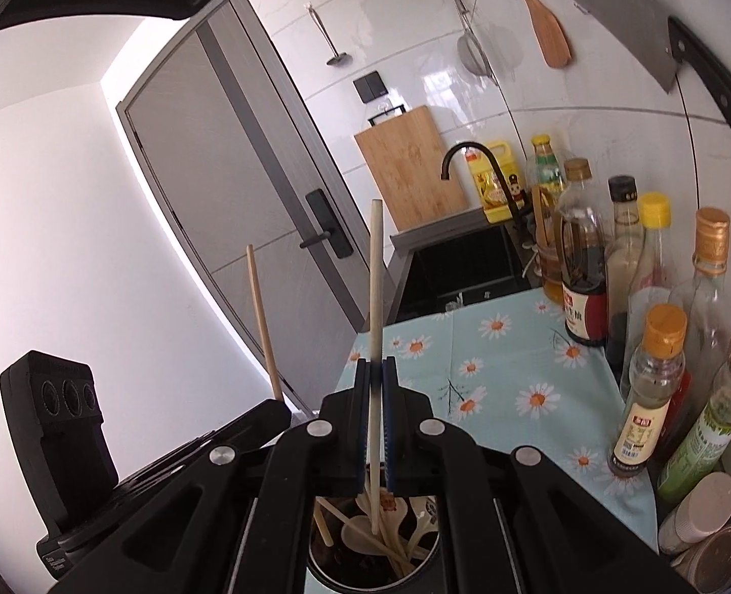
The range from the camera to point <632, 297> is 9 in.
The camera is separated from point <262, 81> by 34 in.
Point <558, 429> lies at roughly 12 in from the camera.
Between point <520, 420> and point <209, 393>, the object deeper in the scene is point <209, 393>.
